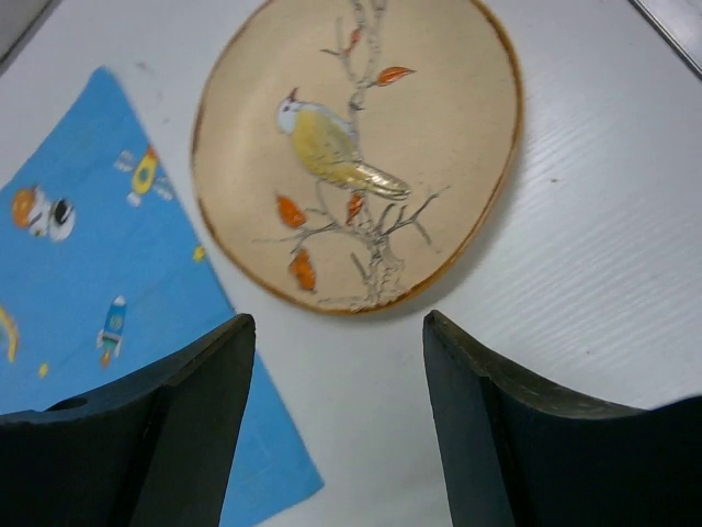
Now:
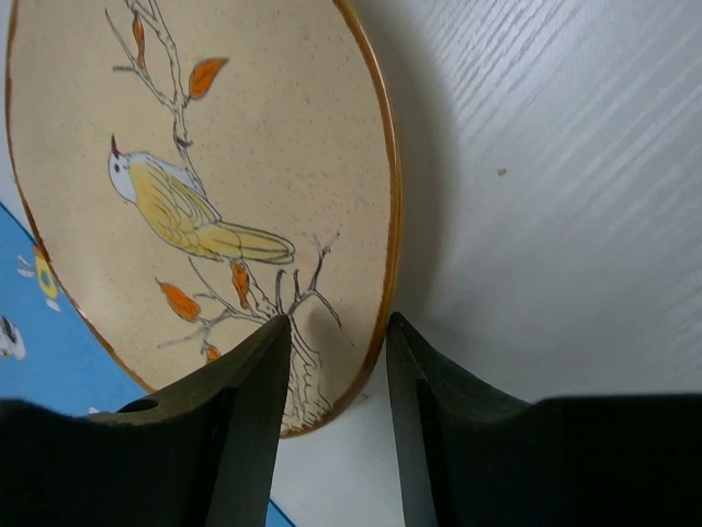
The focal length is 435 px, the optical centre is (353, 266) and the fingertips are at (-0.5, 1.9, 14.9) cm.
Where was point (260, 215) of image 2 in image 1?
[393, 165]
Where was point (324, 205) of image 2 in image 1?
[445, 168]
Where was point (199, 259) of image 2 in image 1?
[325, 184]
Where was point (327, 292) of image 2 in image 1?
[425, 221]
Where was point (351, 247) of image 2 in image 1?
[457, 195]
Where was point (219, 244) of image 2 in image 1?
[350, 177]
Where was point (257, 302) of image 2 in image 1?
[361, 222]
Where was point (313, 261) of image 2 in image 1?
[421, 202]
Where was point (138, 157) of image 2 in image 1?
[311, 106]
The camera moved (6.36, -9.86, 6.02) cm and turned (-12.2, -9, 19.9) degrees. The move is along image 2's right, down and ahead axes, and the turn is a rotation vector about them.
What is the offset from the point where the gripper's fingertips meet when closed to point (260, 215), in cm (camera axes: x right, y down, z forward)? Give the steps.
Same point in image 1: (393, 165)
Lens distortion: small
Corrected for the turn = (393, 165) rotated by (12.2, 9, -19.9) degrees = (410, 38)
Disparity in y = 38 - 215 = -177 px
Pixels from centre = 38 - 266 = -228 px
Depth = (focal length · move down - pixels from centre · move ahead) / disparity = (435 · (-9.86) - (-228) · 6.02) / (-177) = (-4289.1 - (-1372.56)) / (-177) = -2916.54 / (-177) = 16.5 cm
Right of the camera = (x - centre x) · depth / focal length = (260 - 353) · 16.5 / 435 = -3.5 cm
Down from the camera = (y - centre y) · depth / focal length = (215 - 266) · 16.5 / 435 = -1.9 cm
Offset = (right, down, depth) - fingertips = (-3.5, -1.9, 16.5) - (-0.5, 1.9, 14.9) = (-3.0, -3.8, 1.6) cm
Between the fingers? no
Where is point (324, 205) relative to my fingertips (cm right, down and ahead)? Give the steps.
Same point in image 1: (445, 168)
Lens distortion: small
Corrected for the turn = (445, 168) rotated by (12.2, 9, -19.9) degrees = (467, 17)
Disparity in y = 17 - 205 = -188 px
Pixels from centre = 17 - 266 = -249 px
Depth = (focal length · move down - pixels from centre · move ahead) / disparity = (435 · (-9.86) - (-249) · 6.02) / (-188) = (-4289.1 - (-1498.98)) / (-188) = -2790.12 / (-188) = 14.8 cm
Right of the camera = (x - centre x) · depth / focal length = (324 - 353) · 14.8 / 435 = -1.0 cm
Down from the camera = (y - centre y) · depth / focal length = (205 - 266) · 14.8 / 435 = -2.1 cm
Offset = (right, down, depth) - fingertips = (-1.0, -2.1, 14.8) - (-0.5, 1.9, 14.9) = (-0.5, -4.0, -0.1) cm
Between the fingers? no
